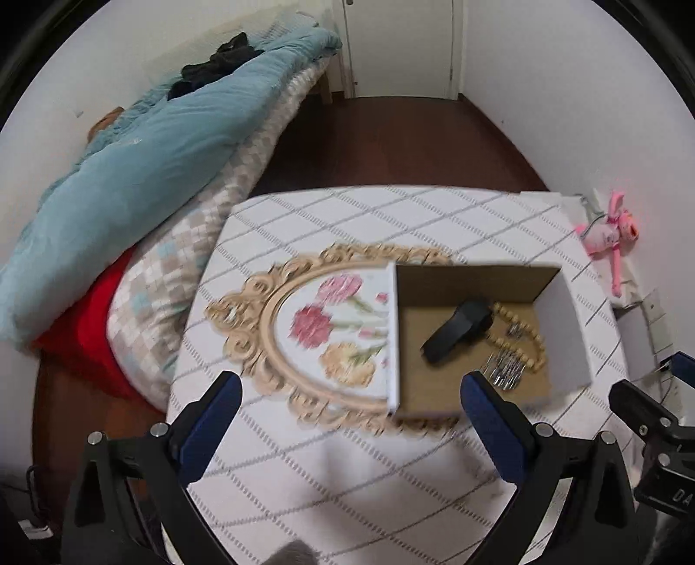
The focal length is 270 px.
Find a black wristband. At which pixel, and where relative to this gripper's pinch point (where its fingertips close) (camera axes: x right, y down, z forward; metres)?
(456, 327), offset (0.088, -0.008, 0.075)

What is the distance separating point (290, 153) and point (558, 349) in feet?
4.767

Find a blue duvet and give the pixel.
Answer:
[143,152]

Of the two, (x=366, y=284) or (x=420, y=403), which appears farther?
(x=366, y=284)

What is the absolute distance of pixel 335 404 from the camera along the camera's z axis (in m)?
0.227

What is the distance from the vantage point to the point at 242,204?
0.388m

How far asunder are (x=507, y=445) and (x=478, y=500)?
181 mm

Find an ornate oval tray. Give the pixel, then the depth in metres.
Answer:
[278, 321], 0.275 metres

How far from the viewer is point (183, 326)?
328mm

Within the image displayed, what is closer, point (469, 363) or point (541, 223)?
point (469, 363)

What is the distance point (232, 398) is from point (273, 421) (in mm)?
148

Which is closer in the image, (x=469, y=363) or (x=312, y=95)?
(x=469, y=363)

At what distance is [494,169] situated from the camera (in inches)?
43.24

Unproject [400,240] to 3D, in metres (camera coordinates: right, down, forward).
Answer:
(0.062, -0.066, 0.316)

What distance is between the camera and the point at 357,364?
0.245 metres

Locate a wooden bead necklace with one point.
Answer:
(527,337)

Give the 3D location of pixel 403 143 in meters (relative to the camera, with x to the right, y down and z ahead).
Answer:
(0.289, -0.812, 1.244)

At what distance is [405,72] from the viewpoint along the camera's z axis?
1.472 meters

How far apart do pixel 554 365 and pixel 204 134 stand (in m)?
0.589

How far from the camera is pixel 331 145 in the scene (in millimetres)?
1279

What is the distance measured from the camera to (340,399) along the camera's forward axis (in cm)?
22.9
